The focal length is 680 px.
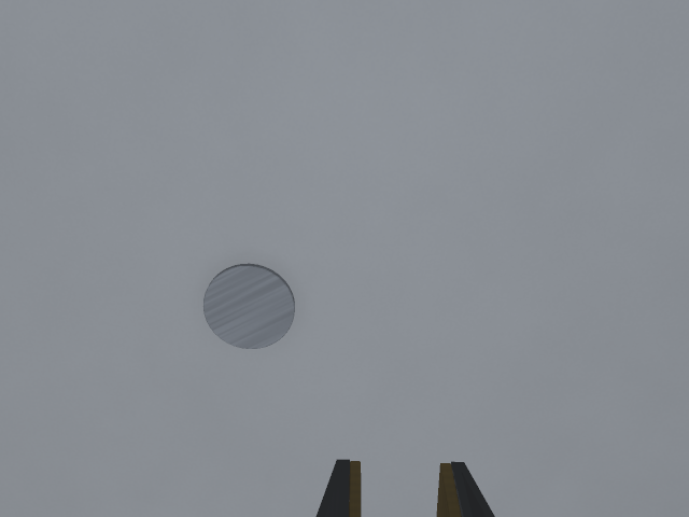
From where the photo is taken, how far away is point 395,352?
0.608ft

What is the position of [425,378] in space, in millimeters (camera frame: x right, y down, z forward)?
(22, 33, 188)

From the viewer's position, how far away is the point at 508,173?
168 mm

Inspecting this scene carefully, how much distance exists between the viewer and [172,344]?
185 mm

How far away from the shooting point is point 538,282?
7.00 inches

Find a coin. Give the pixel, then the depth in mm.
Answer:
(249, 306), 178 mm

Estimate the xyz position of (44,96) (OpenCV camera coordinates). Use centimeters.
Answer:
(-7.1, -3.8, 16.2)

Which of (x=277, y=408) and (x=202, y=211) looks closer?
(x=202, y=211)

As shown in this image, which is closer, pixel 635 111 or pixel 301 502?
pixel 635 111

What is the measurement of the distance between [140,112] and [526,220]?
98mm

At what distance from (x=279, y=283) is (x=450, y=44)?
0.236 ft

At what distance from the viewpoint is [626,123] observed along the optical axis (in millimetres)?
163

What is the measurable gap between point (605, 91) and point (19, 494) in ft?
0.645

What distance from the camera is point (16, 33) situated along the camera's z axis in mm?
157

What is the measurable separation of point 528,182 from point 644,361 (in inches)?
2.43

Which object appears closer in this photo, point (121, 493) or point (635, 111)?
point (635, 111)

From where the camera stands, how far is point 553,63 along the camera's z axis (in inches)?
6.24

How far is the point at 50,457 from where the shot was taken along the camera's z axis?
0.198m
